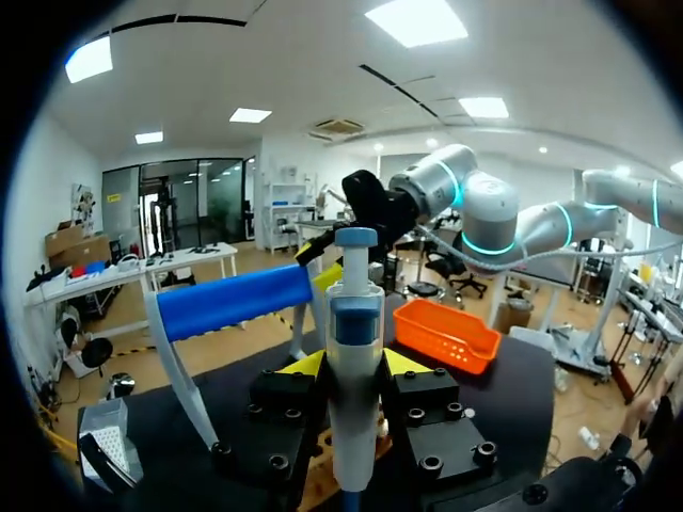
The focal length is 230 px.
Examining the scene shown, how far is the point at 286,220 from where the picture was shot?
4.616 m

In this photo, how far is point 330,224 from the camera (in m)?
3.454

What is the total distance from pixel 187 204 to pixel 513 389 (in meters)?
6.063

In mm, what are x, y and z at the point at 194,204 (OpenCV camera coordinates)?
(-3818, -1515, 4358)

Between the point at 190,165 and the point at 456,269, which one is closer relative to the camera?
the point at 456,269

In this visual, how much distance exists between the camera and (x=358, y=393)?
4.07 inches

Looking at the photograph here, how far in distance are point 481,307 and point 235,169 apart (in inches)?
238.15

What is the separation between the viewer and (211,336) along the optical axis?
1.688 metres

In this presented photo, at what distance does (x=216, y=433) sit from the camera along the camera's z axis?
0.271 meters

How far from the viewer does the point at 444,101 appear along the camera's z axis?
227.1cm

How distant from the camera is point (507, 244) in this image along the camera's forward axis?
30.6 centimetres

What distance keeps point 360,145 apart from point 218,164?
3.607m

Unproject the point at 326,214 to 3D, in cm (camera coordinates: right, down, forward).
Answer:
(-68.6, -133.7, 571.2)

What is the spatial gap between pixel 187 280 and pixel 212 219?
9.916 ft

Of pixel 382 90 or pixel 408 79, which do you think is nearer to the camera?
pixel 408 79

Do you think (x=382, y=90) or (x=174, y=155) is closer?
(x=382, y=90)

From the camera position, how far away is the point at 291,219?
485.9 cm

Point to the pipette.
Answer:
[354, 363]
